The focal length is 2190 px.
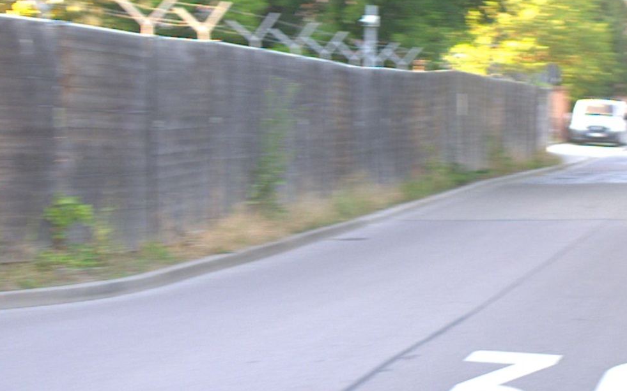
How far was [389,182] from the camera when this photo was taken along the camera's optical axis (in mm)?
33877

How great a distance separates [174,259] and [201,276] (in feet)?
1.69

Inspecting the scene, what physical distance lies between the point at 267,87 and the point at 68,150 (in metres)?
6.50

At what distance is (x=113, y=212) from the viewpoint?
19.7m

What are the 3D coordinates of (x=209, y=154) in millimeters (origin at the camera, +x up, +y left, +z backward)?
(427, 1079, -22701)

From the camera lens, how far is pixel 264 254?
2289cm

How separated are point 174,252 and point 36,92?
311 centimetres

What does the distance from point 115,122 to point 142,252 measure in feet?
4.05

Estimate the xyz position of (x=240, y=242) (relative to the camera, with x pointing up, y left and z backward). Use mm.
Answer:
(-481, 753, -22625)

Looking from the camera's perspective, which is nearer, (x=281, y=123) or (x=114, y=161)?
(x=114, y=161)

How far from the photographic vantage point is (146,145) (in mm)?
20670

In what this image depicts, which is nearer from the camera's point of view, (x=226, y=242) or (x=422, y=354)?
(x=422, y=354)

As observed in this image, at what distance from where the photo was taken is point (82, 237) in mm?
18979

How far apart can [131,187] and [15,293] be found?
3319 mm

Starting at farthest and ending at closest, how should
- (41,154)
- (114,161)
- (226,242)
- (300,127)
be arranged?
(300,127) → (226,242) → (114,161) → (41,154)

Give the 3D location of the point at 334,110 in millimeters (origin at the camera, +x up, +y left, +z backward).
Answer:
(1131, -284, -29269)

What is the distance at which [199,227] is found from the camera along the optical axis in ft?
72.1

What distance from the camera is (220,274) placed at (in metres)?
21.0

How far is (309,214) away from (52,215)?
837 centimetres

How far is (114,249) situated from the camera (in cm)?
1964

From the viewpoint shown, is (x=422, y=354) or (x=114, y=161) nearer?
(x=422, y=354)

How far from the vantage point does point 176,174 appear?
21293 millimetres

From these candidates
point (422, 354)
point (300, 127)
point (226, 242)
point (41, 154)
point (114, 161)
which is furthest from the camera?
point (300, 127)
